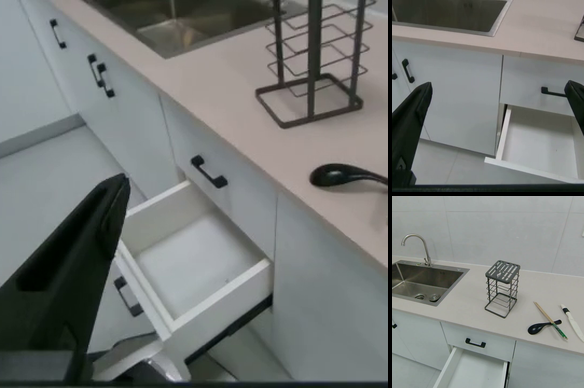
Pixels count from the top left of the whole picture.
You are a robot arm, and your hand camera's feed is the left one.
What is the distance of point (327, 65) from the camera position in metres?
0.643

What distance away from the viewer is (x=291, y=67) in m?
0.672

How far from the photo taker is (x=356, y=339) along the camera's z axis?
0.480 m

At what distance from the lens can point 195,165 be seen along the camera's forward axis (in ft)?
2.319

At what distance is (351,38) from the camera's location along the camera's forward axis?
28.04 inches

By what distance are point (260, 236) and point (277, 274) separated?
0.277ft

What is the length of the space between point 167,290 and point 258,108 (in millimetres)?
489

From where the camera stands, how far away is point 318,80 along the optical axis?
0.615 meters

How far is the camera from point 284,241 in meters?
0.541

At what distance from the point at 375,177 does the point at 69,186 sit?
1.510m

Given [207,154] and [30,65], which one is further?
[30,65]

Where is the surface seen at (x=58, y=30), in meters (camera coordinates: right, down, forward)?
(-0.506, -0.623, 1.419)

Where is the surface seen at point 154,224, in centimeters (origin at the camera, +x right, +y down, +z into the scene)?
(-9.3, 7.8, 90.7)

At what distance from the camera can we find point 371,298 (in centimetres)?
40.4

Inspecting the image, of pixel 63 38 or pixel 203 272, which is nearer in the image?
pixel 203 272

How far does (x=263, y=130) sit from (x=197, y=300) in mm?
452

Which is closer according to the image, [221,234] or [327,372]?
[327,372]

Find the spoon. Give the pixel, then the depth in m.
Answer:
[346, 176], 0.418 m
